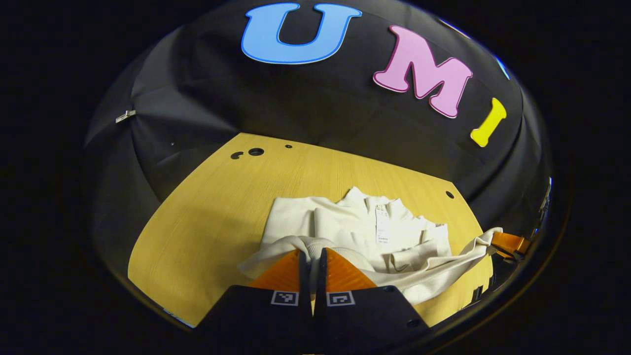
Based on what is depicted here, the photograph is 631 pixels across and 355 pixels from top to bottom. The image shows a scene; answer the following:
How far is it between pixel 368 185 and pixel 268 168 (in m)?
0.316

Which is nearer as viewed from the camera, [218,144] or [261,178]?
[261,178]

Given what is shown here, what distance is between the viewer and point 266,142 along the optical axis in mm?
590

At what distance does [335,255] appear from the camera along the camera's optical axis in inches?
4.81

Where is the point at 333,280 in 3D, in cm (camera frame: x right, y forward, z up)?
(1.2, 8.4, -7.3)

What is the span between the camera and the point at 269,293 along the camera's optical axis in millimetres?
60

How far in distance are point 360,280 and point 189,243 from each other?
1.025 ft

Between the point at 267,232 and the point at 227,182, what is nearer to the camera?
the point at 267,232

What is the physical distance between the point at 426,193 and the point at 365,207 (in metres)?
0.324

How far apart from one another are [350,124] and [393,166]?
28.0 centimetres

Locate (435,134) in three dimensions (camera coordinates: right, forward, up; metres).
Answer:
(0.420, 0.413, 0.187)

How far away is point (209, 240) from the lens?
0.774 feet

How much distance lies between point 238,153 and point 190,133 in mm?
276

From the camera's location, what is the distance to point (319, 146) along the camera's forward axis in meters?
0.615

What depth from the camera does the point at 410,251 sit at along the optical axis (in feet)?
0.875

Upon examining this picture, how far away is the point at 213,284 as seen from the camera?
0.166 meters

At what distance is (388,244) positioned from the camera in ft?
0.959

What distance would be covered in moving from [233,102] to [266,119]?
0.506 feet

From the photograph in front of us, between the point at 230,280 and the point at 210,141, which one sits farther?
the point at 210,141

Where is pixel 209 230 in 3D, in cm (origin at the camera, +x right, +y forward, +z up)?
(-21.5, 25.3, -11.3)

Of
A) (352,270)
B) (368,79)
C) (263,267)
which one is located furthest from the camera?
(368,79)

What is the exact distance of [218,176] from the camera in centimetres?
38.6

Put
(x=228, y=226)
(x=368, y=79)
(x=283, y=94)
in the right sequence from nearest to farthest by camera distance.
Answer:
1. (x=228, y=226)
2. (x=368, y=79)
3. (x=283, y=94)
